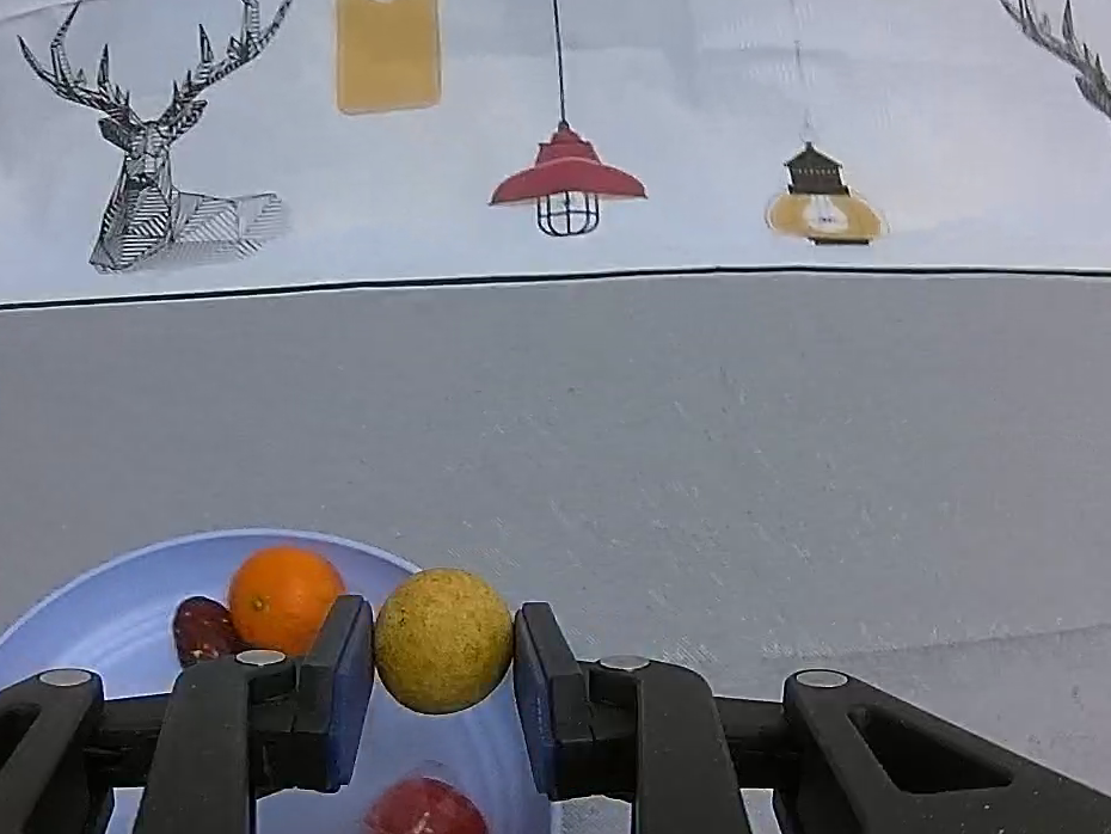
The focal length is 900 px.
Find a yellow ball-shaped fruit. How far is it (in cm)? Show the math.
Location: (442, 633)
Edge pixels: (443, 569), (443, 713)
Apparent size = 713 - 569 = 144 px
True size ≈ 2.4 cm
Depth = focal length × true size / apparent size = 900 × 2.4 / 144 = 15.0 cm
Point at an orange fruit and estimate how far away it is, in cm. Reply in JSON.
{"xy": [283, 590], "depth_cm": 27.6}
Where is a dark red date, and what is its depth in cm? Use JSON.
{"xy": [203, 627], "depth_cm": 27.9}
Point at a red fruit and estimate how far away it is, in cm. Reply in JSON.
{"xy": [423, 822], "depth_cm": 21.9}
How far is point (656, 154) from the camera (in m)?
0.46
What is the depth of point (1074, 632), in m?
0.25
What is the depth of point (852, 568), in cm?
28.5
